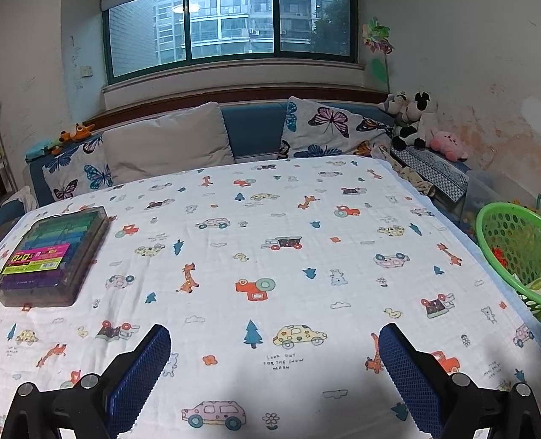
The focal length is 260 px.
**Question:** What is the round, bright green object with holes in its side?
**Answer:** A plastic basket

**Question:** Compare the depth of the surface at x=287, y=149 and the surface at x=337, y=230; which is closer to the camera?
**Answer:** surface at x=337, y=230

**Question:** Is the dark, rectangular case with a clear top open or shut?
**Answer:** Shut

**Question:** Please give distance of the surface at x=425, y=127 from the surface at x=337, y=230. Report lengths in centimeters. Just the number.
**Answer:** 118.3

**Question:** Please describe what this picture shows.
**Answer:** A large surface covered with a white cloth printed with cartoon cars, giraffes and trees stands in a room with cushions, plush toys and a window behind it, while two dark gripper fingers reach in from the bottom edge.

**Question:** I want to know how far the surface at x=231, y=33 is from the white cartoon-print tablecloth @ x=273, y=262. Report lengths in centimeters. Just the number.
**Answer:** 208.2

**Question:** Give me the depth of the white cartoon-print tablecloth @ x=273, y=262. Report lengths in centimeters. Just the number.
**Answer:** 32.9

